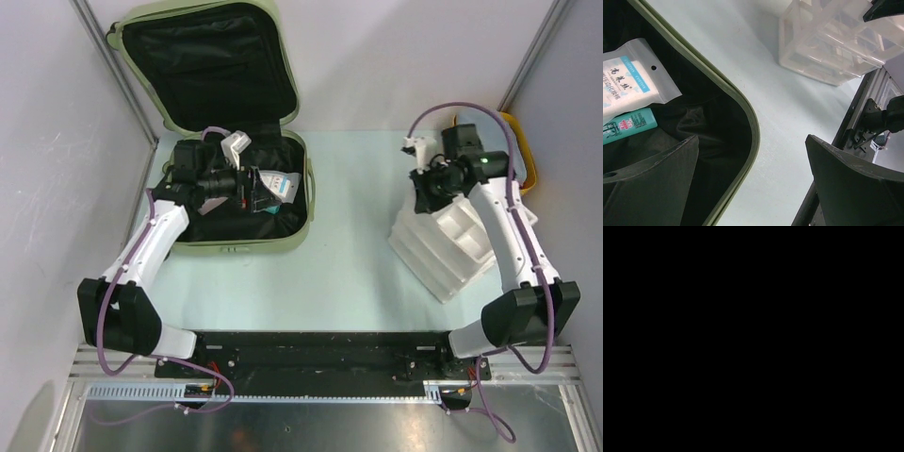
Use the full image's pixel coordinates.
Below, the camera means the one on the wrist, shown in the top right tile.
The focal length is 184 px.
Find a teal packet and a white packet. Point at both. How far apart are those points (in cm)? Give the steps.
Teal packet: at (629, 124), depth ≈ 28.2 cm
White packet: at (631, 76), depth ≈ 26.7 cm
Difference in the image plane ≈ 7.3 cm
Depth difference = 28.2 - 26.7 = 1.5 cm
Total distance = √(difference in the image plane² + depth difference²) = √(7.3² + 1.5²) = 7.5 cm
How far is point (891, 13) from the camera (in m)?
0.316
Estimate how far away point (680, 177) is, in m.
0.109
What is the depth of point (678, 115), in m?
0.311
